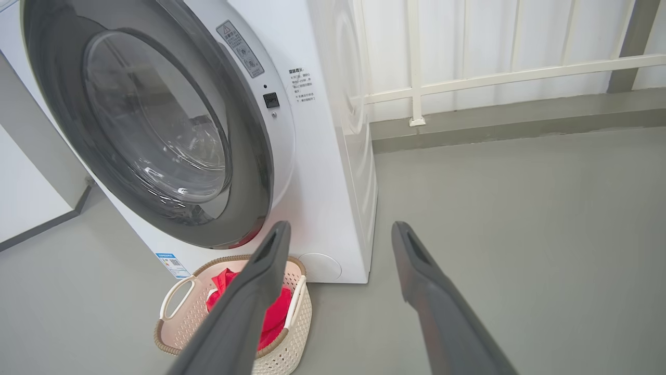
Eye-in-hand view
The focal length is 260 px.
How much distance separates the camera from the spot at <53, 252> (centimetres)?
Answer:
125.0 centimetres
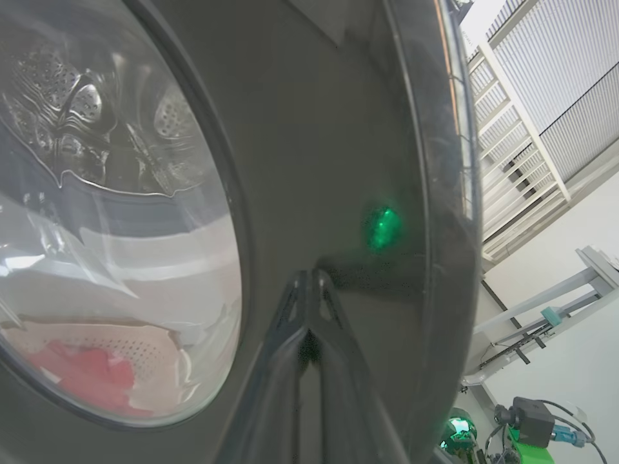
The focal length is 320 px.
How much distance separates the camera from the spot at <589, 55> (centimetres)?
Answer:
143.8 centimetres
